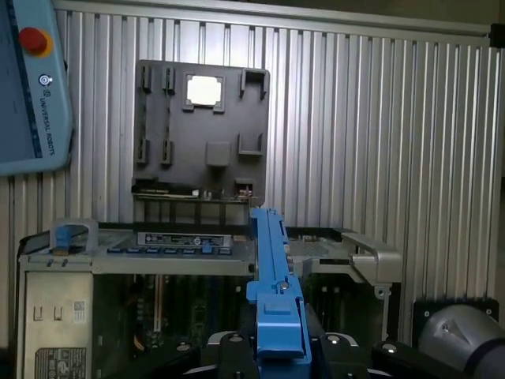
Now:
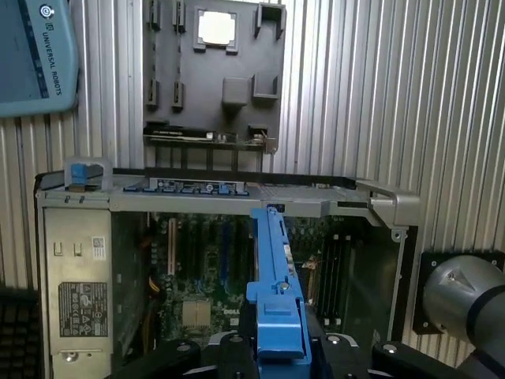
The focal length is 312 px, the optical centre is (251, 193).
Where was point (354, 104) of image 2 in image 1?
[338, 158]
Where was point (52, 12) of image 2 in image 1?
[50, 80]
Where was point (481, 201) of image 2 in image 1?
[469, 249]
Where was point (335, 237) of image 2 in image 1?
[324, 289]
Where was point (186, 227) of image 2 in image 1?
[173, 282]
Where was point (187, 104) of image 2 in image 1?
[175, 161]
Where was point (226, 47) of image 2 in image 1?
[213, 108]
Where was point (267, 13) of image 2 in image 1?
[251, 76]
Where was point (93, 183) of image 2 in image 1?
[78, 243]
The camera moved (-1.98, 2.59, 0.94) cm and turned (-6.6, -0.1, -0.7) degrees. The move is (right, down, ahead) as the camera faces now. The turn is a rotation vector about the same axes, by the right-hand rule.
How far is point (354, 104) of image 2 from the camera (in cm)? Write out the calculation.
In image 1: (338, 158)
Lens distortion: small
Corrected for the turn = (338, 158) rotated by (6.6, 0.1, 0.7) degrees = (341, 122)
Disparity in y = 122 - 104 = 18 px
Pixels from centre = 122 - 193 = -71 px
Depth = (focal length × move down - pixels from centre × move ahead) / disparity = (312 × 2.59 - (-71) × 0.94) / 18 = (808.08 - (-66.74)) / 18 = 874.82 / 18 = 48.6 cm
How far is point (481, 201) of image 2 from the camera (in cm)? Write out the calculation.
In image 1: (469, 249)
Lens distortion: small
Corrected for the turn = (469, 249) rotated by (6.6, 0.1, 0.7) degrees = (466, 215)
Disparity in x = 466 - 481 = -15 px
Pixels from centre = 466 - 251 = 215 px
Depth = (focal length × move right - pixels from centre × move ahead) / disparity = (312 × (-1.98) - 215 × 0.94) / (-15) = (-617.76 - 202.1) / (-15) = -819.86 / (-15) = 54.7 cm
